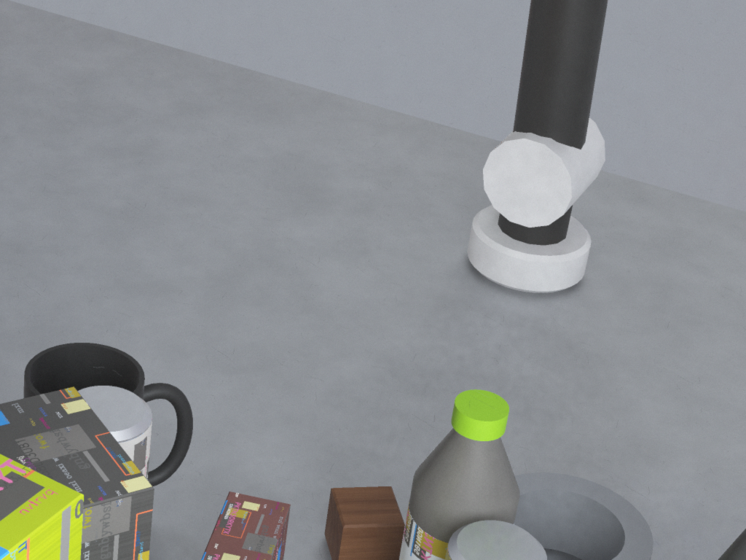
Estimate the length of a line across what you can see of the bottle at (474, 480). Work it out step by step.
Real size ≈ 5.8 cm
Opposite edges: (416, 470), (518, 488)
Size in pixels = sqrt((518 - 416)^2 + (488 - 470)^2) = 104 px
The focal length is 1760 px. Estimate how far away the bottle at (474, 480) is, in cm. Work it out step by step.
Depth = focal length * real size / size in pixels = 1760 * 5.8 / 104 = 98.2 cm
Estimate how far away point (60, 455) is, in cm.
90.2
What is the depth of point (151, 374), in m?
1.263
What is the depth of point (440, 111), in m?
3.580
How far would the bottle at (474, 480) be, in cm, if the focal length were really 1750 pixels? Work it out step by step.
Depth = focal length * real size / size in pixels = 1750 * 5.8 / 104 = 97.6 cm
